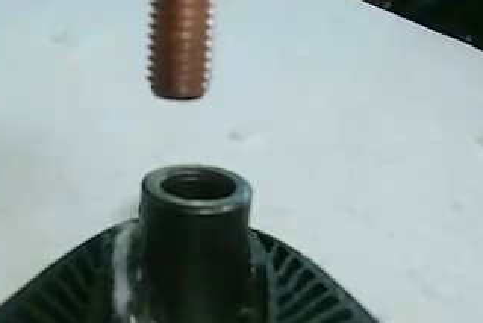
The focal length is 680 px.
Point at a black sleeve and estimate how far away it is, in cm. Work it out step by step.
Location: (190, 269)
Edges: (129, 268), (250, 287)
Size in pixels = sqrt((250 - 129)**2 + (287 - 268)**2) = 122 px
True size ~ 2.3 cm
Depth = focal length * true size / size in pixels = 680 * 2.3 / 122 = 12.8 cm
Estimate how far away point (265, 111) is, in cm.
37.5
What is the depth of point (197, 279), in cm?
12.0
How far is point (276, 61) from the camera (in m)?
0.420
